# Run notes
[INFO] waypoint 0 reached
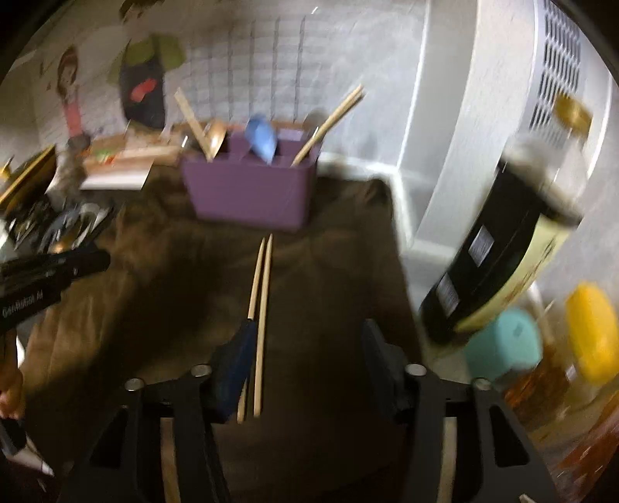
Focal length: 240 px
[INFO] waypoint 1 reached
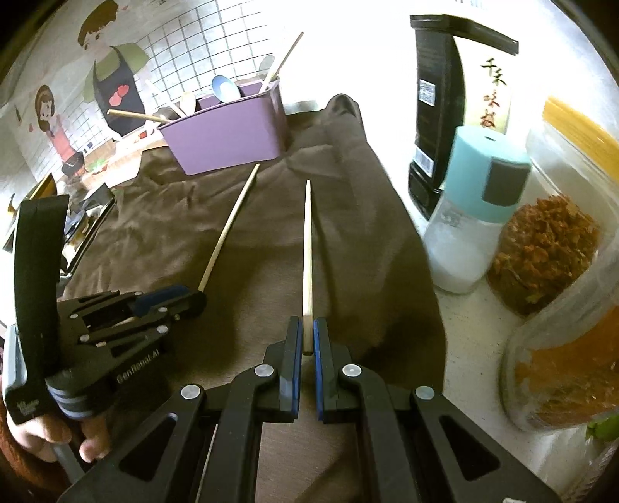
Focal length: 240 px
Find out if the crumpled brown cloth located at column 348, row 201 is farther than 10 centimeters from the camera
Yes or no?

yes

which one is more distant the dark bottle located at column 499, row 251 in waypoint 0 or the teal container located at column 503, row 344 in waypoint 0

the dark bottle

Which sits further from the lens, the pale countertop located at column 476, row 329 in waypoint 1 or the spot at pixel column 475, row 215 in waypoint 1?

the pale countertop located at column 476, row 329 in waypoint 1

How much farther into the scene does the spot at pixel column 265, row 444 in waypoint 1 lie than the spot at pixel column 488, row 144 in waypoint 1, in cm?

2.8 centimeters

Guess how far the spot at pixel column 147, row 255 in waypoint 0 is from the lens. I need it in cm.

27.5 centimeters

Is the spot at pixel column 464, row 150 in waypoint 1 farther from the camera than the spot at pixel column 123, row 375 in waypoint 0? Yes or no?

no

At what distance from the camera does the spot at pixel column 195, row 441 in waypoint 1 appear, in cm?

4.7 centimeters

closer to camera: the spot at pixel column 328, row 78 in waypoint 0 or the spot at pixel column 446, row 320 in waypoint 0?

the spot at pixel column 446, row 320 in waypoint 0

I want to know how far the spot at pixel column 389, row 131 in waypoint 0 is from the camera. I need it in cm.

33.5 centimeters

